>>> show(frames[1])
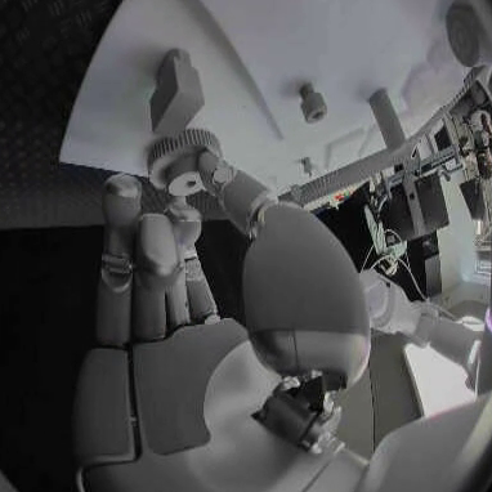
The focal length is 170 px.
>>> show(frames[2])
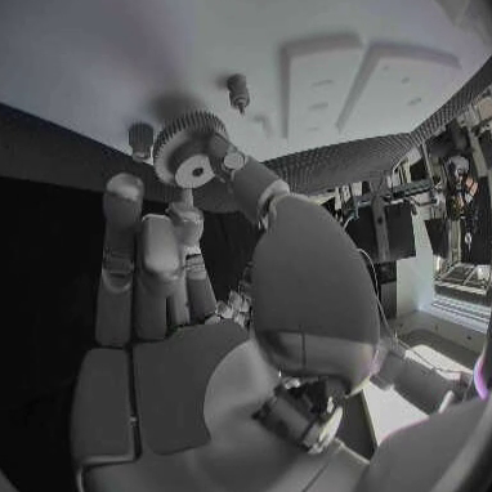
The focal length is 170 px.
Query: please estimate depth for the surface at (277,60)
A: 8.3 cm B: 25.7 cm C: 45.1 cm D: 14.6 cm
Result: A
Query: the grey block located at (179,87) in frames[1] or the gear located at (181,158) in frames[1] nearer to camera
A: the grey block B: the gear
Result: A
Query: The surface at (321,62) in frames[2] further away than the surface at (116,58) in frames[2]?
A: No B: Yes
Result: B
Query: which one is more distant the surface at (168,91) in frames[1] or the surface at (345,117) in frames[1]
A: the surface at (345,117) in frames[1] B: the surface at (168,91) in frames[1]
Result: A
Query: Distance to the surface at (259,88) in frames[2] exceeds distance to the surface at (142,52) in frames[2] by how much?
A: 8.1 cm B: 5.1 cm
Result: B
